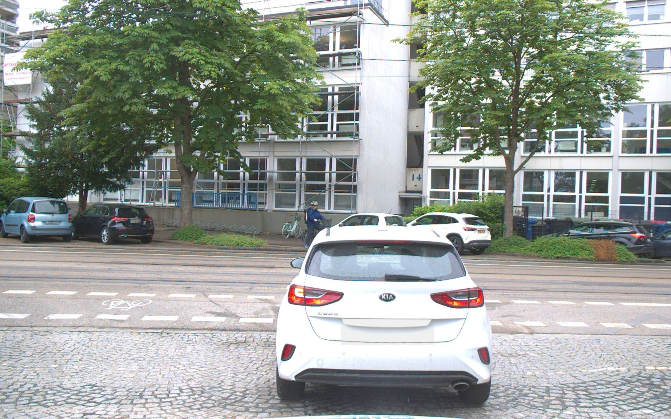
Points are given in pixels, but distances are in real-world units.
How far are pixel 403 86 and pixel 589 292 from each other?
2596cm

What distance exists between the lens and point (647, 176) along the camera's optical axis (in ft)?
107

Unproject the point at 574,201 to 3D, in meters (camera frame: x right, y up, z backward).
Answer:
(14.12, 0.25, -34.15)

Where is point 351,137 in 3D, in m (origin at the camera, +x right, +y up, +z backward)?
(0.59, 3.59, -30.67)

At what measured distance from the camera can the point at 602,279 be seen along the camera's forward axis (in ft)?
46.7

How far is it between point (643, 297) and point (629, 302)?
95 cm

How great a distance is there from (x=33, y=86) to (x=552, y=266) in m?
34.5

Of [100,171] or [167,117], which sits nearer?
[167,117]

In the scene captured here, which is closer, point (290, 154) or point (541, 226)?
point (541, 226)

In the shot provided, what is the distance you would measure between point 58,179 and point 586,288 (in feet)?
76.2

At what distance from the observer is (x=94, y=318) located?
27.1 feet

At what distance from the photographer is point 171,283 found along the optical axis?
1132 centimetres

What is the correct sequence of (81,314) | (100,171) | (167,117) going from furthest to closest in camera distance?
(100,171) > (167,117) > (81,314)

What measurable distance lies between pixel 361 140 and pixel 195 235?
11.1 metres

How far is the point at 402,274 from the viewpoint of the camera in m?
4.40

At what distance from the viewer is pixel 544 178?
1370 inches

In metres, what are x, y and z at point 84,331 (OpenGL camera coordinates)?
(-3.38, -1.57, -7.43)

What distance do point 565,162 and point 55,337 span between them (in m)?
32.5

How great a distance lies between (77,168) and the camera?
2708cm

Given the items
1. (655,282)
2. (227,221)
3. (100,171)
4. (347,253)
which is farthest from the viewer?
(227,221)

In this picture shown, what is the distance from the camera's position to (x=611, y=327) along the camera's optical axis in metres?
8.59

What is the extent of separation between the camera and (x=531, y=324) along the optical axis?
8.62 metres

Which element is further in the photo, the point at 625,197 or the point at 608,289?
the point at 625,197
